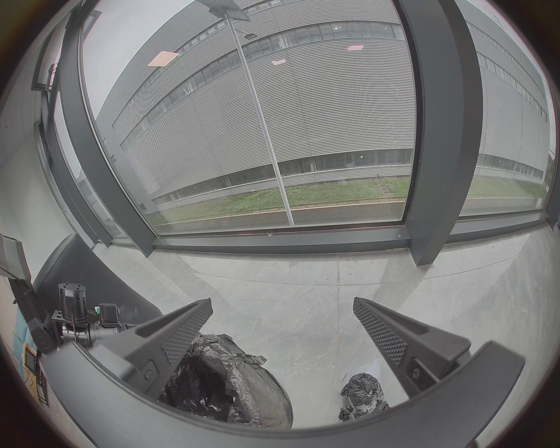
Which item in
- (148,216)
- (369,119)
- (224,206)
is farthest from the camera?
(148,216)

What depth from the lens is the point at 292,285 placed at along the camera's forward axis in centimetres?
44.8

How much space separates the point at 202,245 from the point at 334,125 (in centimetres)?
69.6

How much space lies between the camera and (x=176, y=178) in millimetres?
542

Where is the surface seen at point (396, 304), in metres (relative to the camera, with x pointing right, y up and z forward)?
(0.308, -0.208, 0.307)

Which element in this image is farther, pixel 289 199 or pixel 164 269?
pixel 164 269

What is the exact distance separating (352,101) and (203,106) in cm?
40.7

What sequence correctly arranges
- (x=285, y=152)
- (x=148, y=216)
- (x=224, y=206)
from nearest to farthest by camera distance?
(x=285, y=152) < (x=224, y=206) < (x=148, y=216)

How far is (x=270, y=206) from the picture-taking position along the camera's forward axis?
0.533 m

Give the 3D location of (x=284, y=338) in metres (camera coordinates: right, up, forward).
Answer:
(0.015, -0.294, 0.341)

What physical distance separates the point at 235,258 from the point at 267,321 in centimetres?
29.6

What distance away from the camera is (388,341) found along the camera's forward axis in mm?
48

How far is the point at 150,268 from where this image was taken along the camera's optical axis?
28.24 inches

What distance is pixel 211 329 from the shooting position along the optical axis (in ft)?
1.286

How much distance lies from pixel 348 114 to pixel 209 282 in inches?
27.71

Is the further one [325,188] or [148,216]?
[148,216]

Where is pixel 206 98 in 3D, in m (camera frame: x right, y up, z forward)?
(-0.211, 0.365, 0.332)

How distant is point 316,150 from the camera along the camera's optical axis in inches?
14.85

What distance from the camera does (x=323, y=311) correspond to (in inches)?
14.33

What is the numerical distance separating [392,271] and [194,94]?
788mm

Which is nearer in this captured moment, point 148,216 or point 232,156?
point 232,156

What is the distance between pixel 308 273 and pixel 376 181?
0.347 meters

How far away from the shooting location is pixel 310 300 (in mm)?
397
